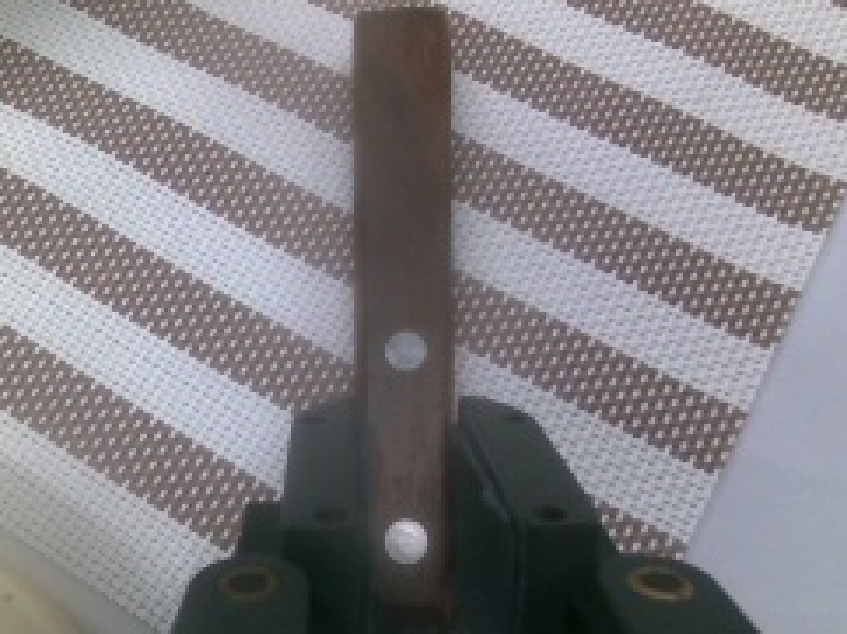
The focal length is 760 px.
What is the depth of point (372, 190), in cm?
9.4
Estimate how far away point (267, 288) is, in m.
0.12
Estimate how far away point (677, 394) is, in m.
0.11
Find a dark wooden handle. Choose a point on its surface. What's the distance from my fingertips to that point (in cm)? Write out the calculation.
Where the fingertips would meet: pixel (398, 460), depth ≈ 11.2 cm
Dark wooden handle: pixel (404, 57), depth ≈ 9.8 cm
Forward = object depth - fingertip depth = 9.8 - 11.2 = -1.4 cm
Right of the fingertips ≈ 0.0 cm
Down from the fingertips ≈ -5.3 cm
Straight-line distance = √(forward² + right² + down²) = √((-1.4)² + 0.0² + (-5.3)²) = 5.5 cm
